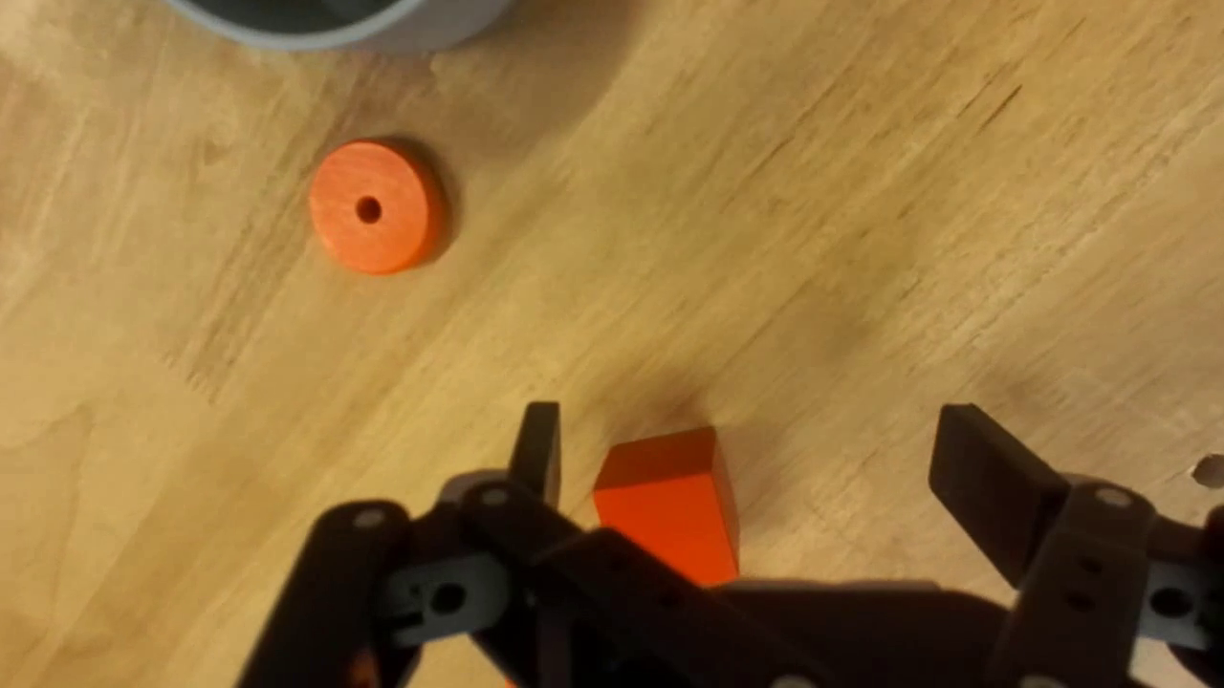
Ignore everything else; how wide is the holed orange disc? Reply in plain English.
About 3.7 cm.

